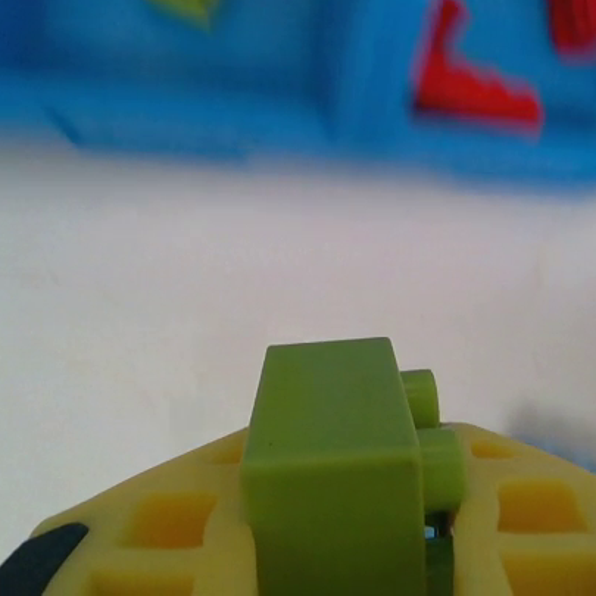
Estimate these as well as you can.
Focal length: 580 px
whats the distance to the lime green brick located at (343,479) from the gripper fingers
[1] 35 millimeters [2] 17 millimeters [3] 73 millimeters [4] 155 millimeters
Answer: 1
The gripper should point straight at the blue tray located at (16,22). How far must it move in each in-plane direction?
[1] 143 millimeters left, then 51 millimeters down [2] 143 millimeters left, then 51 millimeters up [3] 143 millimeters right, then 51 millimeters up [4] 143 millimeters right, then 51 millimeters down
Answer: 2
